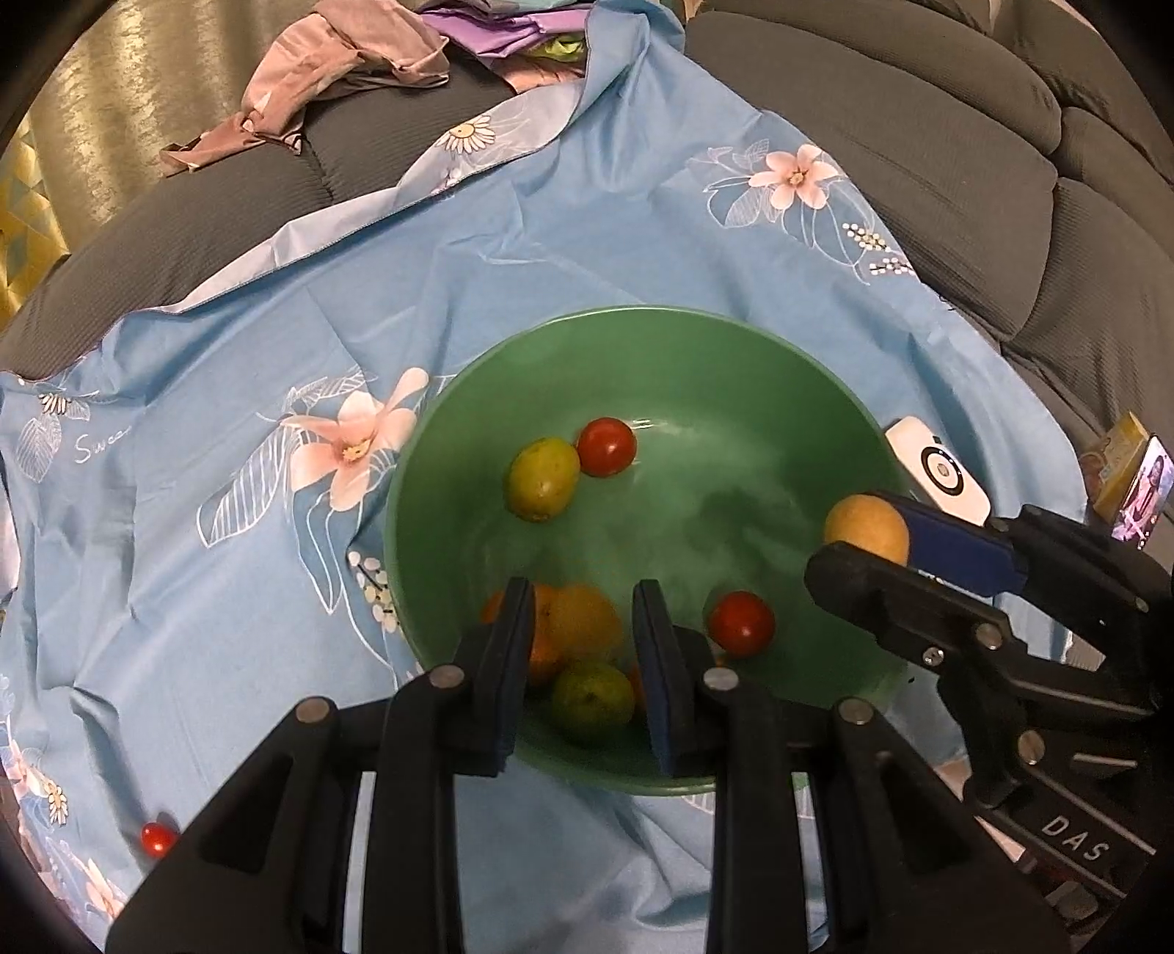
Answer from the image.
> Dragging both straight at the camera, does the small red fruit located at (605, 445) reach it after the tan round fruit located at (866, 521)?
yes
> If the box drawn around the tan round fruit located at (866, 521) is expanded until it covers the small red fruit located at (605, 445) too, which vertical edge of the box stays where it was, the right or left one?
right
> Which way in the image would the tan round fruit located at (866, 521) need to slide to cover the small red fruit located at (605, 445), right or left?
left
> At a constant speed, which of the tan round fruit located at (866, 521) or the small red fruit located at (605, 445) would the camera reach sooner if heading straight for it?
the tan round fruit
